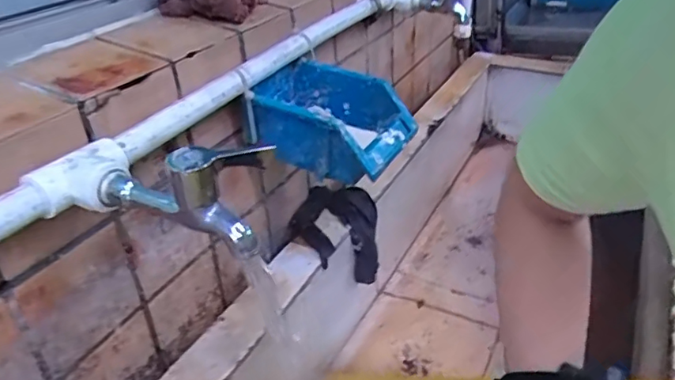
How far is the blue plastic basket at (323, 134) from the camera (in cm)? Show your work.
Endpoints: (251, 89), (415, 133)
Real span: about 18.8 cm
Span in pixels = sqrt((415 - 251)^2 + (133 - 89)^2) = 170 px
Focal length: about 540 px
Depth = focal length * real span / span in pixels = 540 * 18.8 / 170 = 59.7 cm
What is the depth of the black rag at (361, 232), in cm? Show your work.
Endpoints: (357, 186), (357, 282)
Real span: about 13.2 cm
Span in pixels = 282 - 186 = 96 px
Depth = focal length * real span / span in pixels = 540 * 13.2 / 96 = 74.2 cm
